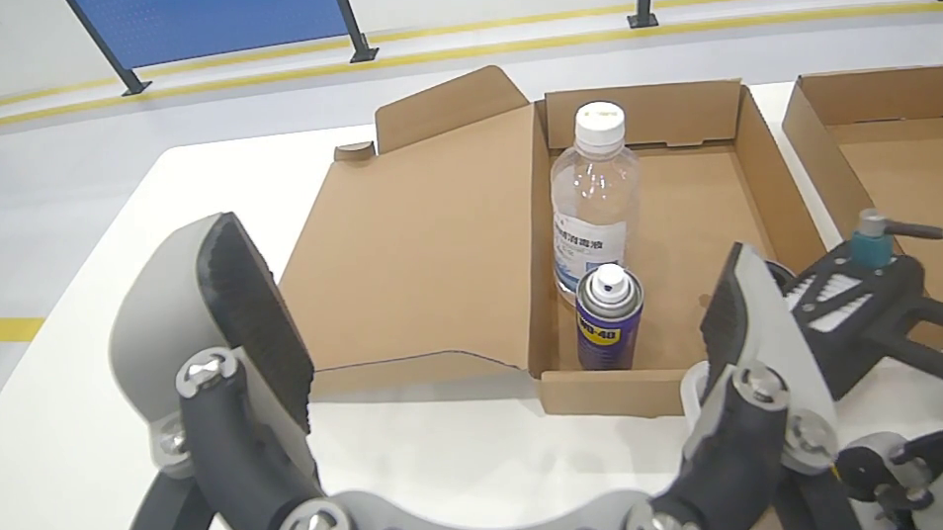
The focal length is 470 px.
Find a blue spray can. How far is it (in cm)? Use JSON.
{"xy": [610, 321], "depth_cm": 30.0}
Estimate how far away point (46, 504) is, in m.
0.361
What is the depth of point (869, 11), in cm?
209.2
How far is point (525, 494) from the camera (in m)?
0.322
